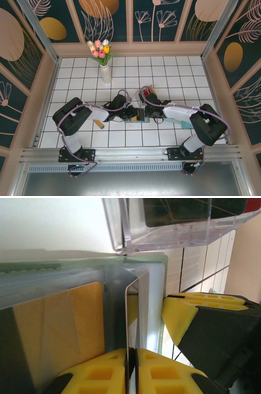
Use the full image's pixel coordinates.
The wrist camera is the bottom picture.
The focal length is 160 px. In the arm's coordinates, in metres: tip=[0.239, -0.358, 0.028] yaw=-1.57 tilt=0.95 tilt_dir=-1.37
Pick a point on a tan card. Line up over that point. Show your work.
Tan card: at (61, 328)
Where the gripper would land: (118, 349)
Offset right in the image ≈ -0.035 m
Offset up in the image ≈ 0.030 m
Image right, in the arm's axes = (cos(yaw), sin(yaw)) = (cos(-1.57), sin(-1.57)) = (0.001, -1.000)
Image up, in the arm's axes = (-sin(yaw), cos(yaw)) = (1.000, 0.001)
Move = offset right * image right + offset up * image up = -0.035 * (0.001, -1.000) + 0.030 * (1.000, 0.001) = (0.030, 0.035) m
Goal = tip + move = (0.239, -0.358) + (0.030, 0.035) = (0.269, -0.323) m
Length of the move = sqrt(0.030^2 + 0.035^2) = 0.046 m
Lined up before the move (within 0.02 m)? 0.046 >= 0.02, so no
